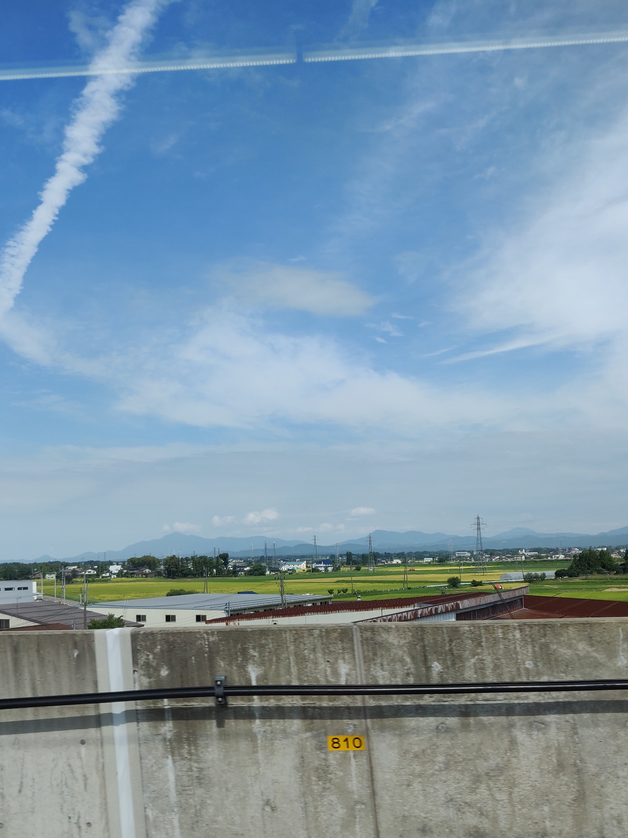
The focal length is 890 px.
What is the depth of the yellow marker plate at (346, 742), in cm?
614.0
